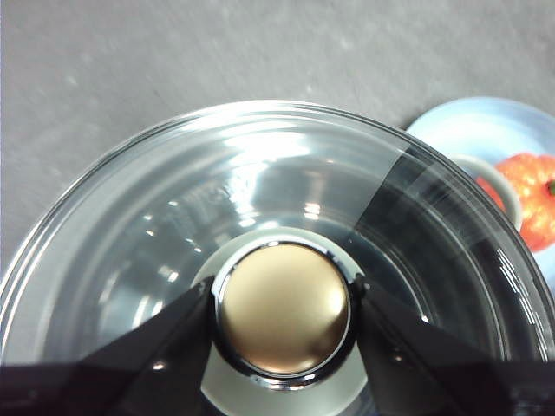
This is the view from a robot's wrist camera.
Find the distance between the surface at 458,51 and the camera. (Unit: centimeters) 44.5
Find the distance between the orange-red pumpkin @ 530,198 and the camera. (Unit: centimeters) 31.2
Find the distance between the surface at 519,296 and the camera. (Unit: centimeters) 18.8
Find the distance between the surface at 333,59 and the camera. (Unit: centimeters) 43.6
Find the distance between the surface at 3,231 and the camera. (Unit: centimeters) 34.9
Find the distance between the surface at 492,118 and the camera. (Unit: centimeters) 40.0
